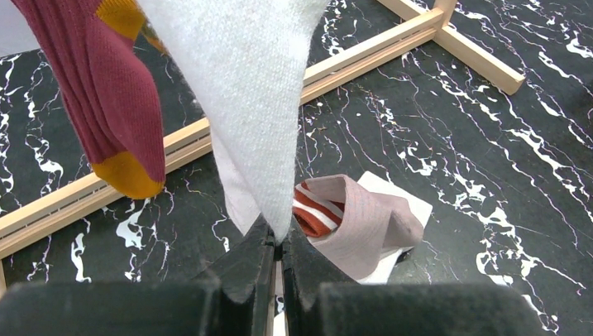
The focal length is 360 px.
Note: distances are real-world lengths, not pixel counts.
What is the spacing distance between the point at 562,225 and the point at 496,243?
7.1cm

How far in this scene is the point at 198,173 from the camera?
39.2 centimetres

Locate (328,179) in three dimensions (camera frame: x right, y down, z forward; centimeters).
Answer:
(2.8, 1.0, 32.1)

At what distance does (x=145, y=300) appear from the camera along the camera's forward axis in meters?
0.032

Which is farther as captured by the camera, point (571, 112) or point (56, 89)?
point (56, 89)

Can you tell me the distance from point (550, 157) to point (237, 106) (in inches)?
16.36

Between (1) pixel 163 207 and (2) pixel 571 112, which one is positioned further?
(2) pixel 571 112

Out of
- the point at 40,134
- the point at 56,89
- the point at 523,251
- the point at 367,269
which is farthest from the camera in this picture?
the point at 56,89

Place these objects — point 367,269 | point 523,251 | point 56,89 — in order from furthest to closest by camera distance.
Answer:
point 56,89
point 523,251
point 367,269

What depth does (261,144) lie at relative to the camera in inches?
4.18

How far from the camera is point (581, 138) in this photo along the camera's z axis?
1.347 feet

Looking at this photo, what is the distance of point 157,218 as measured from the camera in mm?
361

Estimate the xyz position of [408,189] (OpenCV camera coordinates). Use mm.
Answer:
(116, 23, 378)

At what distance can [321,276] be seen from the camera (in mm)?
81

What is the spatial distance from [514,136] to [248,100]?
16.05 inches

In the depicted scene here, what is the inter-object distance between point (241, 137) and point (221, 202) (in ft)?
0.906

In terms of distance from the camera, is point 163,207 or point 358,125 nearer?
point 163,207

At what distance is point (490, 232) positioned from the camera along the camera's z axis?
350 mm

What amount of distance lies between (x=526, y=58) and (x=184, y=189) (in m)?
0.470

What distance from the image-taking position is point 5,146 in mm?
416

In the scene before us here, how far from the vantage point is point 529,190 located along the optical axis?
0.375 m

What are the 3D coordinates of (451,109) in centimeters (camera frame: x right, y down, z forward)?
(18.7, -7.0, 43.7)

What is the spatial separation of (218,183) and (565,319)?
34.2 cm
